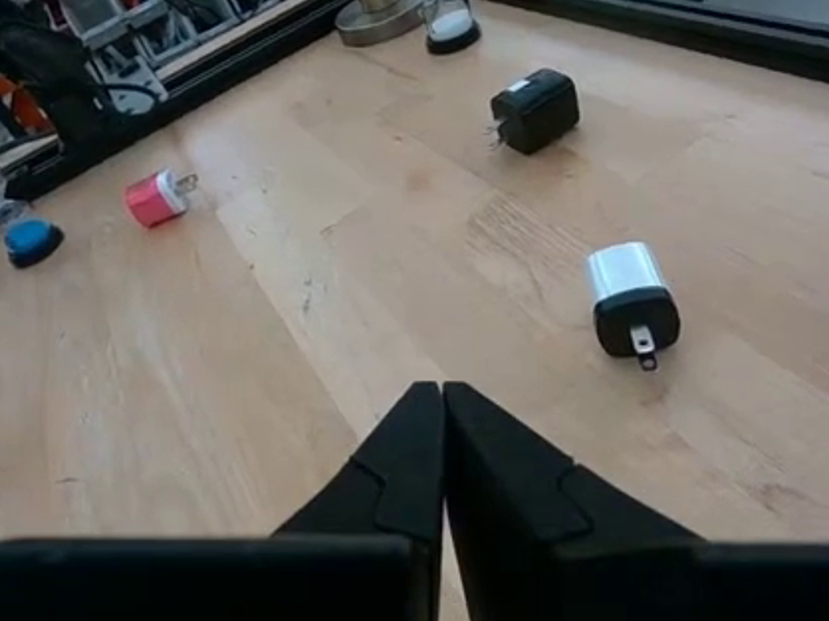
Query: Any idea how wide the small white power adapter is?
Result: 2.8 cm
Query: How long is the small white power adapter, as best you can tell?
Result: 5.1 cm
